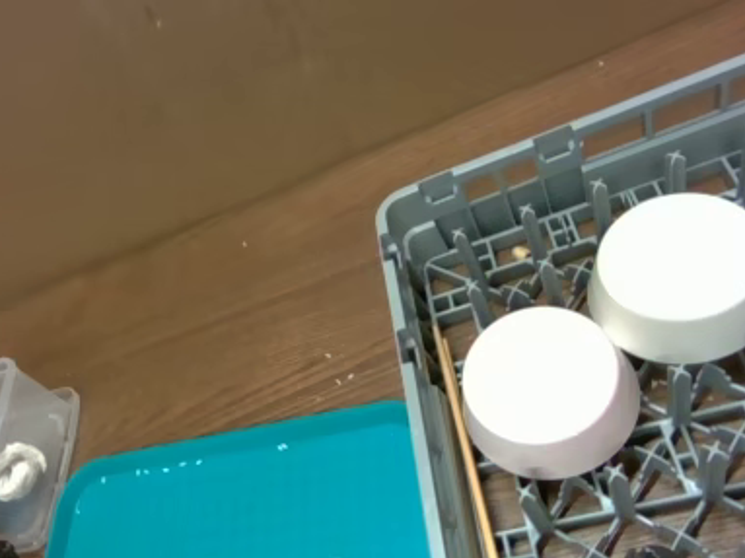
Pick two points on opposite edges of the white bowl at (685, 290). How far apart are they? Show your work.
Physical span ≈ 11.1 cm
Edge pixels: (684, 193), (684, 362)
Apparent span = 362 - 193 = 169 px
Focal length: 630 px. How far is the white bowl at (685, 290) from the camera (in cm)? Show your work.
Depth = focal length * physical span / apparent span = 630 * 11.1 / 169 = 41.4 cm
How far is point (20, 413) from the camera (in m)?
0.651
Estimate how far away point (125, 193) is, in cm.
75.5
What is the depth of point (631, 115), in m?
0.469
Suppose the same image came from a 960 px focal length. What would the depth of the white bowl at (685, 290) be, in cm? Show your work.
Depth = focal length * physical span / apparent span = 960 * 11.1 / 169 = 63.1 cm
